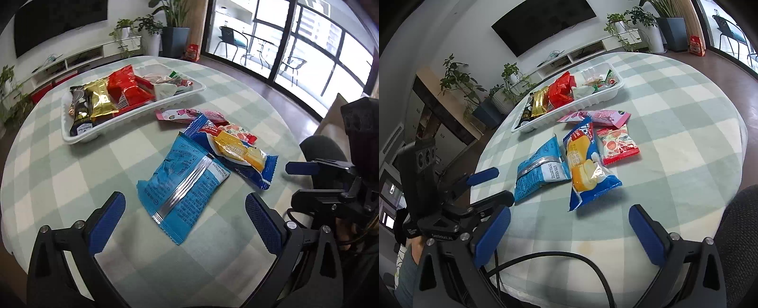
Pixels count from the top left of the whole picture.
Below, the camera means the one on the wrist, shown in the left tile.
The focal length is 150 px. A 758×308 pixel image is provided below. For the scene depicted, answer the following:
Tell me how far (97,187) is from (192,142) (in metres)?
0.146

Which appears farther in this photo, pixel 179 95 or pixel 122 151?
pixel 179 95

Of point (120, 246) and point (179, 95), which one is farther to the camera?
point (179, 95)

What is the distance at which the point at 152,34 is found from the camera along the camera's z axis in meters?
1.610

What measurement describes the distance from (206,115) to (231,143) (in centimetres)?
7.8

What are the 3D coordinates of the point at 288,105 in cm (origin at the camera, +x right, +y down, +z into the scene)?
(153.5, -68.7, 169.6)

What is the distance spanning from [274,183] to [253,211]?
5.75 inches

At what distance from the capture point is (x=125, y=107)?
0.248 meters

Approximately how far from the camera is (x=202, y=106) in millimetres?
304

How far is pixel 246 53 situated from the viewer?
7.475ft

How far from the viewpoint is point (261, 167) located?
7.21 inches

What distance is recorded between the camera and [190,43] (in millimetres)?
2109

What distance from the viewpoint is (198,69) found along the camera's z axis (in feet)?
1.518

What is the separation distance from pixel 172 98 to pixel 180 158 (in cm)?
13.2

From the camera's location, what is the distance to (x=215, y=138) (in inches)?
8.06

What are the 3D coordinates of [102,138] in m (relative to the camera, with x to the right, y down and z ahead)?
(-0.144, -0.023, 0.222)

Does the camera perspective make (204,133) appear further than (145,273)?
Yes
